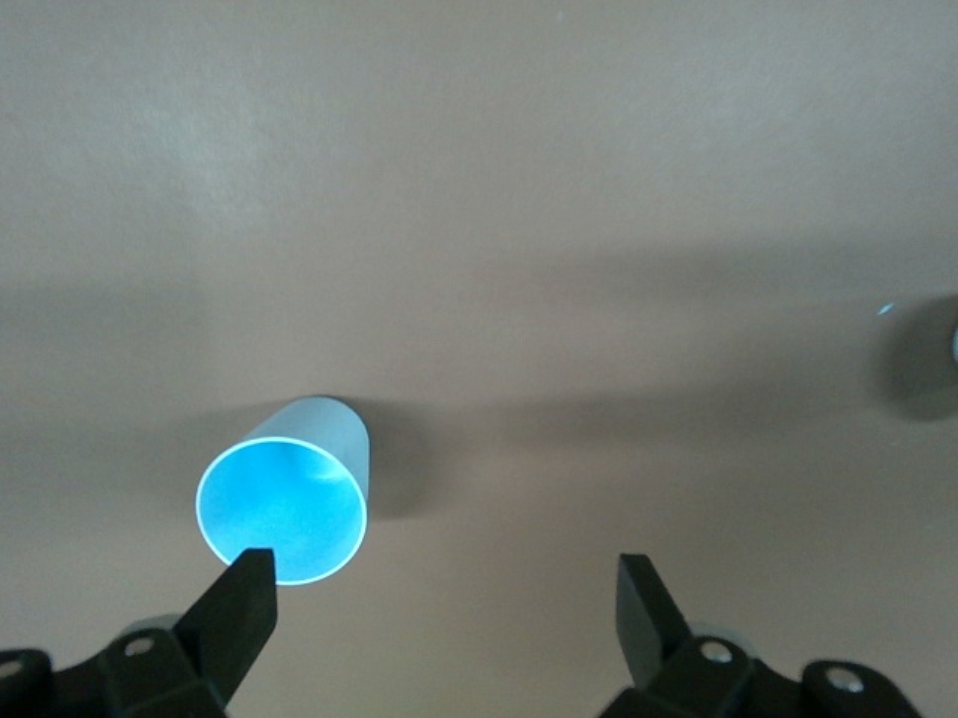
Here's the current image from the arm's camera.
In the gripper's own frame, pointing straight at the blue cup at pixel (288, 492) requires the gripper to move down.
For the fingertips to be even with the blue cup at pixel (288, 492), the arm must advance 0.15m.
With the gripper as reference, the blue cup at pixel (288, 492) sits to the left.
